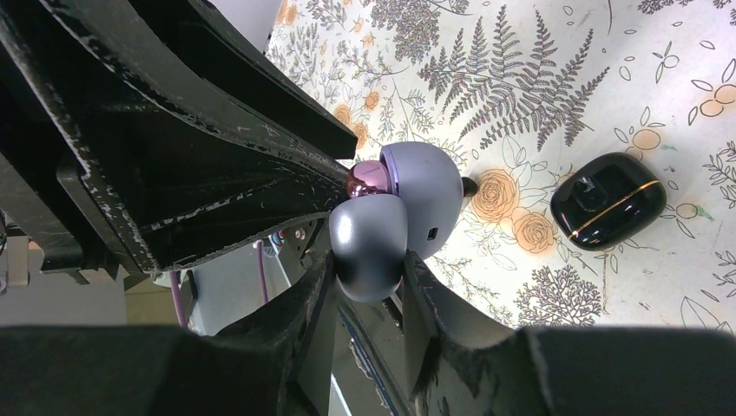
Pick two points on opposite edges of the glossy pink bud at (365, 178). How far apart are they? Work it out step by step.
True span: about 1.5 cm
Opposite edges: (347, 181), (389, 175)
Span in the image = sqrt((389 - 347)^2 + (181 - 175)^2) = 42 px
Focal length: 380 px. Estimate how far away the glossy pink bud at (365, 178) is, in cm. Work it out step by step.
Distance = focal length * true span / span in the image = 380 * 1.5 / 42 = 13.6 cm
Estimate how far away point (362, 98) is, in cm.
39.7
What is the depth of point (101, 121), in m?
0.090
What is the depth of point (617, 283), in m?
0.212
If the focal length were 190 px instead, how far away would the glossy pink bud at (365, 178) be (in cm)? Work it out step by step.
Distance = focal length * true span / span in the image = 190 * 1.5 / 42 = 6.8 cm
